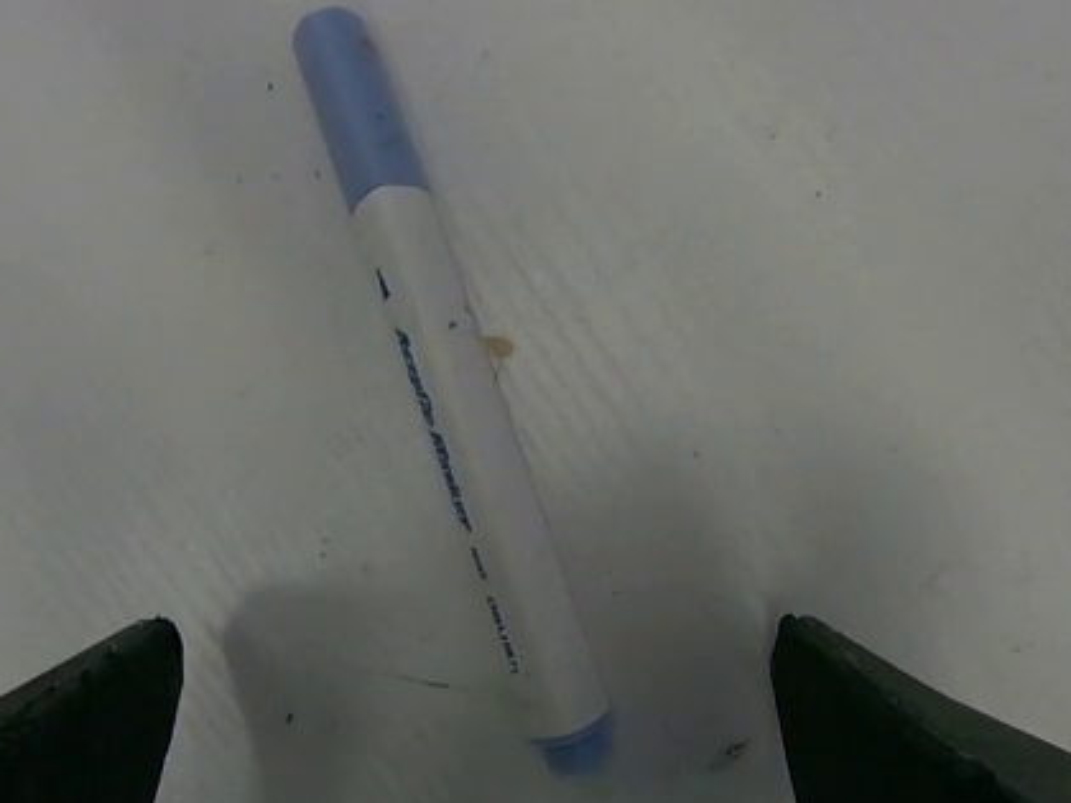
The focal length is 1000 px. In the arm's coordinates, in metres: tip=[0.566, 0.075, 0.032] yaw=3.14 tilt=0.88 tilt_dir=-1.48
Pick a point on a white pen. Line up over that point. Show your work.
White pen: at (506, 534)
Spot straight below the gripper: (494, 638)
Offset right in the picture ≈ 0.002 m
Offset up in the picture ≈ 0.016 m
Picture right, in the arm's axes = (cos(yaw), sin(yaw)) = (cos(3.14), sin(3.14)) = (-1.000, 0.002)
Picture up, in the arm's axes = (-sin(yaw), cos(yaw)) = (-0.002, -1.000)
Move = offset right · picture right + offset up · picture up = 0.002 · (-1.000, 0.002) + 0.016 · (-0.002, -1.000) = (-0.002, -0.016) m
Target = tip + move = (0.566, 0.075) + (-0.002, -0.016) = (0.564, 0.059) m
Length of the move = √((-0.002)² + (-0.016)²) = 0.016 m
Lined up already (within 0.02 m)? 0.016 < 0.02, so yes
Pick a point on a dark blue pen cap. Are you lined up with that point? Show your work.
Dark blue pen cap: at (363, 126)
Spot straight below the gripper: (494, 638)
Offset right in the picture ≈ -0.021 m
Offset up in the picture ≈ 0.080 m
Picture right, in the arm's axes = (cos(yaw), sin(yaw)) = (cos(3.14), sin(3.14)) = (-1.000, 0.002)
Picture up, in the arm's axes = (-sin(yaw), cos(yaw)) = (-0.002, -1.000)
Move = offset right · picture right + offset up · picture up = -0.021 · (-1.000, 0.002) + 0.080 · (-0.002, -1.000) = (0.021, -0.080) m
Target = tip + move = (0.566, 0.075) + (0.021, -0.080) = (0.587, -0.005) m
Length of the move = √(0.021² + (-0.080)²) = 0.083 m
Lined up (within 0.02 m)? 0.083 ≥ 0.02, so no
